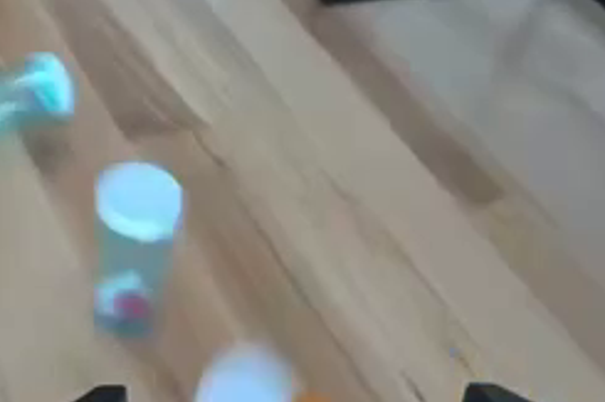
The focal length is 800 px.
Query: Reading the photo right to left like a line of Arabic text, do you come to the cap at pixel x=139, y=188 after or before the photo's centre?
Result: after
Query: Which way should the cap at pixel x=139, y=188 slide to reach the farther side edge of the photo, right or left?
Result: right
